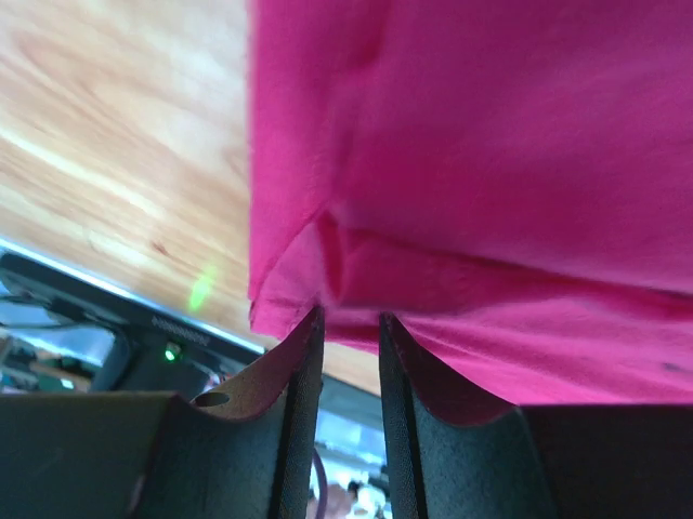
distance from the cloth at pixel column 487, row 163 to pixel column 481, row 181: 0.2 in.
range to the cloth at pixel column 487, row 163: 3.0 in.
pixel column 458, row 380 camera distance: 3.5 in.
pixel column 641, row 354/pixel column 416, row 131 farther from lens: Pixel column 641, row 354.
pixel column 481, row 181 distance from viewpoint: 3.2 in.
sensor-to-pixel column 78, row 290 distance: 9.1 in.
